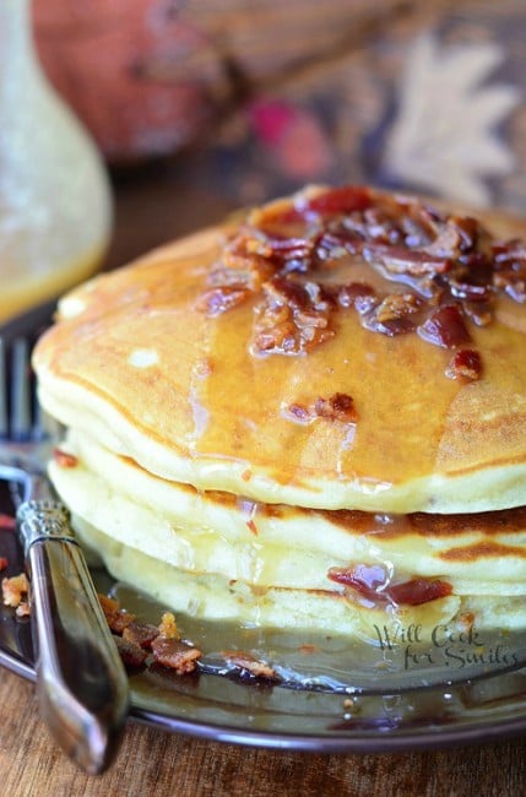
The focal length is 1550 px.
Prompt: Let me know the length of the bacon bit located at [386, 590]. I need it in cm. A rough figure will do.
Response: 3 cm.

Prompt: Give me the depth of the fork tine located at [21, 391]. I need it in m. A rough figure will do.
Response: 0.46 m.

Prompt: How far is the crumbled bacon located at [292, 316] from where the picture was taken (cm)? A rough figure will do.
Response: 38 cm.

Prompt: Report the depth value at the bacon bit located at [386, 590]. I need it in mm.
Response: 359 mm.

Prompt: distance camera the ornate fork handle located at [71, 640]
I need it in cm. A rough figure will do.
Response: 33 cm.

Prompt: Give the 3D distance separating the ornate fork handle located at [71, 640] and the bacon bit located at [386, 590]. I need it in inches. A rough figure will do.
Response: 3 in.

